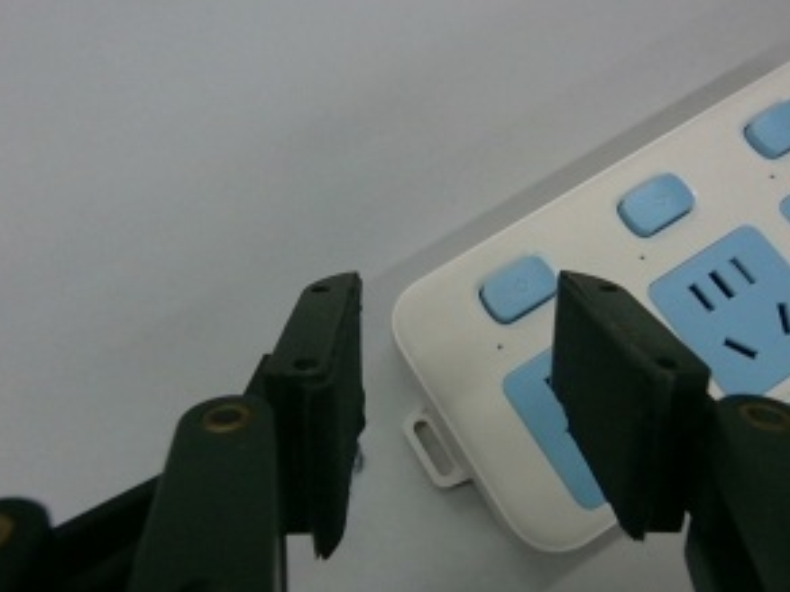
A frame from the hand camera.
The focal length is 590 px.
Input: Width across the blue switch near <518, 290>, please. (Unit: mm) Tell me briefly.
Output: For the blue switch near <518, 290>, the width is 12 mm.
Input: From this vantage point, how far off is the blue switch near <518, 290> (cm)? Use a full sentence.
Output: From the lens, the blue switch near <518, 290> is about 14.5 cm away.
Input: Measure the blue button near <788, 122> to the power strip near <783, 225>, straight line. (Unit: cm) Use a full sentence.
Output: The 3D distance between the blue button near <788, 122> and the power strip near <783, 225> comes to 2.9 cm.
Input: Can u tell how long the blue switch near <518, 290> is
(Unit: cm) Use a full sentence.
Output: The maximum extent of the blue switch near <518, 290> is roughly 1.8 cm.
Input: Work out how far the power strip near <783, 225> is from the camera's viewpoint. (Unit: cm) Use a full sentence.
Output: Seen from the camera, the power strip near <783, 225> lies at a depth of 14.6 cm.
